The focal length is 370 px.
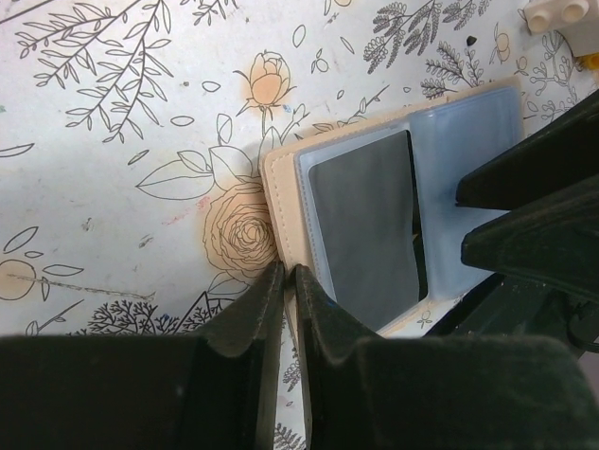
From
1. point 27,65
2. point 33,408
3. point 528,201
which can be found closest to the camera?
point 33,408

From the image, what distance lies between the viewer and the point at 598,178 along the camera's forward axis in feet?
0.37

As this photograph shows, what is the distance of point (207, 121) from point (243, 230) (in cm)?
4.2

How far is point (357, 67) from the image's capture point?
0.15m

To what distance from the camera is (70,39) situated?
10.5 cm

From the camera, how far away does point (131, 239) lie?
0.12 metres

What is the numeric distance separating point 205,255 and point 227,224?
0.01m

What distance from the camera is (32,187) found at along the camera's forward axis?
0.351ft

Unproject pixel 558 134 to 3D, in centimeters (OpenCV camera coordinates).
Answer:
(10.1, -3.5, 14.5)

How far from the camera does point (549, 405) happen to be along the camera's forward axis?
31mm

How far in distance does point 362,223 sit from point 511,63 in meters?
0.13

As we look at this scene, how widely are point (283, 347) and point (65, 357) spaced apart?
0.442 feet

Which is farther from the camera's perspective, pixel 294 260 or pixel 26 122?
pixel 294 260

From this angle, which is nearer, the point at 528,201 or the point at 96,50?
the point at 96,50

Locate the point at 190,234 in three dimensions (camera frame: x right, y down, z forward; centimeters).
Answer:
(-3.9, 0.3, 13.2)

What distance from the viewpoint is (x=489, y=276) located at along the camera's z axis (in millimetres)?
215

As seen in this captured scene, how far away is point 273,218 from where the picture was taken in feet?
0.46

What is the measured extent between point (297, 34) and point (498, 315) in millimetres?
209

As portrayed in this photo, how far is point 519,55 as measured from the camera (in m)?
0.20

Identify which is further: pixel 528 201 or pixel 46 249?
pixel 528 201

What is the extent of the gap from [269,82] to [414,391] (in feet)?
0.41

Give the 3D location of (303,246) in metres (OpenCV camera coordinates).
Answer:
(0.001, 0.009, 0.146)

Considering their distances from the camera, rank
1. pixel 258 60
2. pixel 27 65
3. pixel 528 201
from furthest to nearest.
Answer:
1. pixel 528 201
2. pixel 258 60
3. pixel 27 65
